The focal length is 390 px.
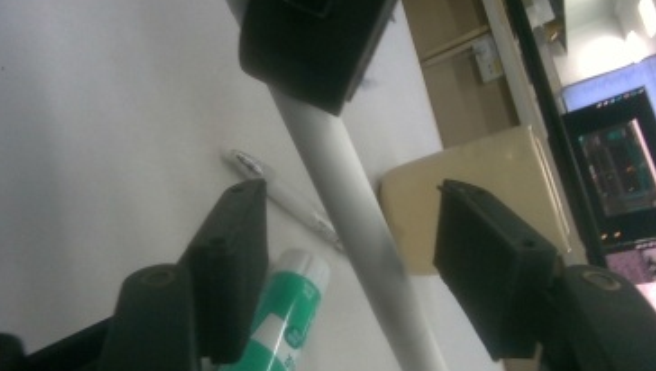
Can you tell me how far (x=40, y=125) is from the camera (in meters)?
0.114

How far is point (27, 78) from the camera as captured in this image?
0.115 m

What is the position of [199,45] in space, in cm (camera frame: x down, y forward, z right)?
(-6.5, 18.1, -6.0)

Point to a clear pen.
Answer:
(291, 199)

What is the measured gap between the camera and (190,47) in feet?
0.574

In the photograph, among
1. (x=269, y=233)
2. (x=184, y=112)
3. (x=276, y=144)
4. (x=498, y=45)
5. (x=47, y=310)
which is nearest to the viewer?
(x=47, y=310)

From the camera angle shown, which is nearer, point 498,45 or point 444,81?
point 498,45

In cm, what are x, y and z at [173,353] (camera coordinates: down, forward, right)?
(2.1, 4.9, -2.0)

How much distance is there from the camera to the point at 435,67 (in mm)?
1644

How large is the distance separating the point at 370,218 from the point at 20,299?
0.093 metres

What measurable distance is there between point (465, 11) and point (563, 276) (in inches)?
66.71

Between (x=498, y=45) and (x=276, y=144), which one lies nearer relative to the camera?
(x=276, y=144)

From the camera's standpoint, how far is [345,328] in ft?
0.712

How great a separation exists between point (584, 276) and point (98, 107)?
0.144 metres

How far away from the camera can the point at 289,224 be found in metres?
0.200

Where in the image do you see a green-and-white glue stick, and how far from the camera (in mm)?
(283, 321), 145 mm

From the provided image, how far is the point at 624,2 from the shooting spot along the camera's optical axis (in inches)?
112.88

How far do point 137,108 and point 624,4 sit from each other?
373.4cm

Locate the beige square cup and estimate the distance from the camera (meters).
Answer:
[419,204], 0.274 meters

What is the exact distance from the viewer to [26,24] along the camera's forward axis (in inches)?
4.64
